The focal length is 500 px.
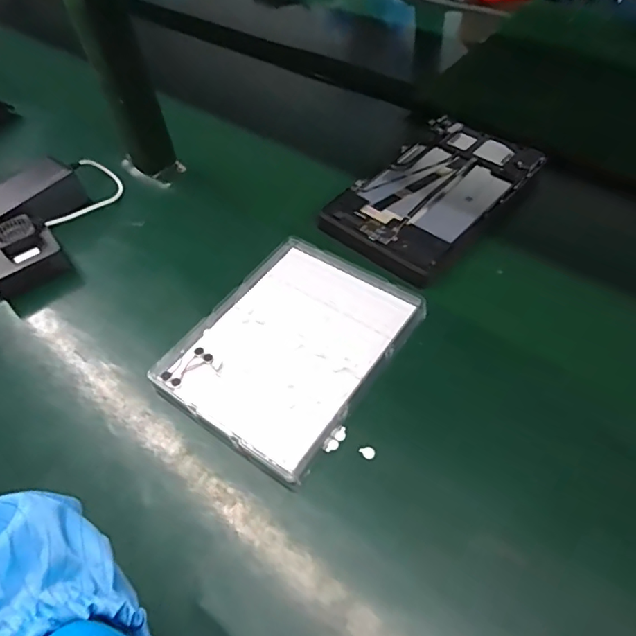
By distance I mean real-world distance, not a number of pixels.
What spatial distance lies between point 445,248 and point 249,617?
0.37 m

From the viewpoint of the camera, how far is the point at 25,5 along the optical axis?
149.0 centimetres

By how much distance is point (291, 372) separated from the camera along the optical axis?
44.2 centimetres

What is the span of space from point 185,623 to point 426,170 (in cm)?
51.2

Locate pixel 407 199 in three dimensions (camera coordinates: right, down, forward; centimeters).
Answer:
(10.1, -13.5, 56.2)

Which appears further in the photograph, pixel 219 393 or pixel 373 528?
pixel 219 393

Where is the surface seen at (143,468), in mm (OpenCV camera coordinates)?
(-143, 124, 406)

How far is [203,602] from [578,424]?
1.068ft

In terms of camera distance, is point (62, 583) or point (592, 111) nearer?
point (62, 583)

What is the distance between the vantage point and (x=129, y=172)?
2.181 feet

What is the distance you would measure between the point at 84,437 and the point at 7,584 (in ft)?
1.00

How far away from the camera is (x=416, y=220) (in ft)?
1.83

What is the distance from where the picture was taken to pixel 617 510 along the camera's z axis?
362mm

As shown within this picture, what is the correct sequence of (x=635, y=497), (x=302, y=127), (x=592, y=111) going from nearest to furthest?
1. (x=635, y=497)
2. (x=592, y=111)
3. (x=302, y=127)

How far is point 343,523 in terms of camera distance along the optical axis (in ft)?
1.23

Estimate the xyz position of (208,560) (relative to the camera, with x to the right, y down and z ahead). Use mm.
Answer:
(-79, 174, 356)

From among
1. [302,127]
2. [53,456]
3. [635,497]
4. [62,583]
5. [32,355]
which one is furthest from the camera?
[302,127]

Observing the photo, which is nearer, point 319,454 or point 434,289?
point 319,454

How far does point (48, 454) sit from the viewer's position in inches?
16.84

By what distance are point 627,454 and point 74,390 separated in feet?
1.57

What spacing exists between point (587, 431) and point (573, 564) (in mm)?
112

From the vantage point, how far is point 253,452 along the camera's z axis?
0.39m

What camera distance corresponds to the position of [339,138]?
107.5 cm
